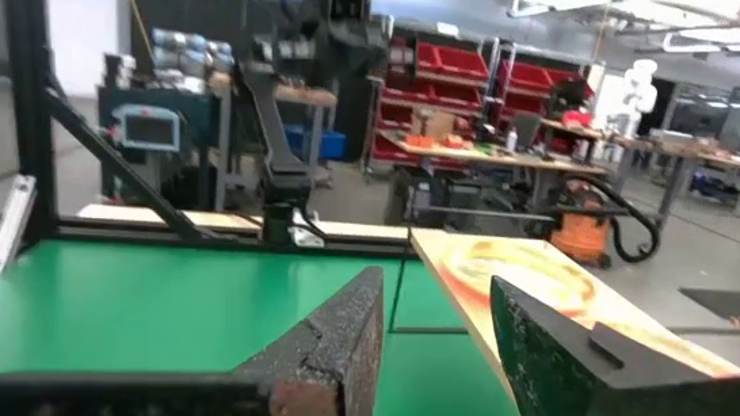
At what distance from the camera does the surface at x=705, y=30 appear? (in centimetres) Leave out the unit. 453.9
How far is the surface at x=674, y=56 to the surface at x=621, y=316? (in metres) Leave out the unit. 5.644
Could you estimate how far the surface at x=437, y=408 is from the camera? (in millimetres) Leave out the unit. 457
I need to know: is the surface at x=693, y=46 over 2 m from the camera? yes
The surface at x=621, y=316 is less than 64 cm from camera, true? yes
